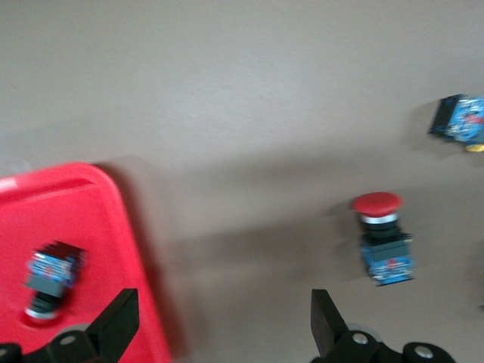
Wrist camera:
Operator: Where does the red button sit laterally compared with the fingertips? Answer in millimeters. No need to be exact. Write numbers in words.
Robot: One hundred thirty millimetres to the right.
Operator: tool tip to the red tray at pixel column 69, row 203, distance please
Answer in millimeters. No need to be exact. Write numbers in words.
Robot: Two hundred seventeen millimetres.
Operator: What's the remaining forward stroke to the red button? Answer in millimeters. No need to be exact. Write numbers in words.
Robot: One hundred four millimetres.
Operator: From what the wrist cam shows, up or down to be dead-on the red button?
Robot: Up.
